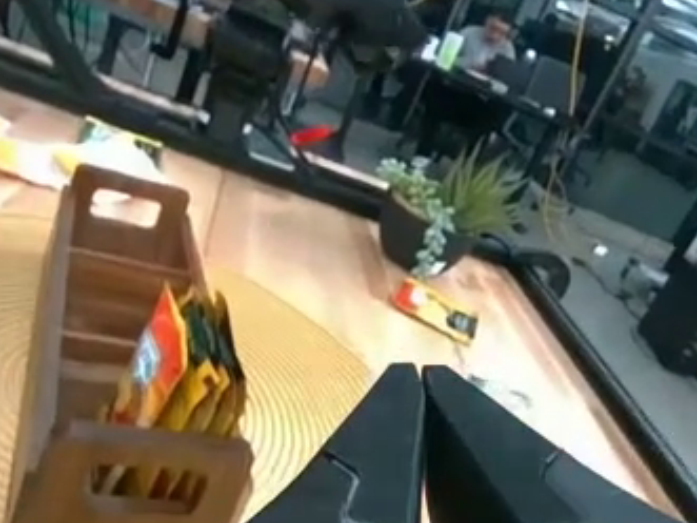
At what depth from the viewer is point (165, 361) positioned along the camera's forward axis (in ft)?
0.869

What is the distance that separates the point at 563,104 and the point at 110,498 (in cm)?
468.5

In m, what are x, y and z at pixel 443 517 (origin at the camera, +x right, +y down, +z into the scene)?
(0.012, 0.034, 0.089)

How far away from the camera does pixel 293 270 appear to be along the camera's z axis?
1.862ft

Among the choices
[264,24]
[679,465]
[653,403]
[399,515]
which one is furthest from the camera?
[653,403]

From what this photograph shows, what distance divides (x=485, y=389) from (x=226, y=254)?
0.744 feet

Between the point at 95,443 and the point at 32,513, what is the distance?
0.035 m

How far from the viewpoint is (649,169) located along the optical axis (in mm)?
4678

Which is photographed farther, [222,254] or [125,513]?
[222,254]

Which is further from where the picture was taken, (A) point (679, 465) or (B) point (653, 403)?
(B) point (653, 403)

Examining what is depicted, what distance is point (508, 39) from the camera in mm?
4407

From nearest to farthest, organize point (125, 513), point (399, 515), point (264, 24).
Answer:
point (399, 515)
point (125, 513)
point (264, 24)

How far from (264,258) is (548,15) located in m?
4.412

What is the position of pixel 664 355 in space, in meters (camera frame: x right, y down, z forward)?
(1.580, 0.470, 3.366)

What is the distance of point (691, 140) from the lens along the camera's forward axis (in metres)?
4.612

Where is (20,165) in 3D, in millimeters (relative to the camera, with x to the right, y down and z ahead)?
(-246, -71, 523)

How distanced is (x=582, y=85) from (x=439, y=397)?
488.5cm

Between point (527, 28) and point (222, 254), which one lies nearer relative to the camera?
point (222, 254)

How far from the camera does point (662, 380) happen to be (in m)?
3.166

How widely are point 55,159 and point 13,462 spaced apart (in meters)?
0.329

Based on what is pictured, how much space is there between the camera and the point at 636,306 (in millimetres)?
4030

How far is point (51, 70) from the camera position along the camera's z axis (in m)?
0.720

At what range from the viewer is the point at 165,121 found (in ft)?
2.398
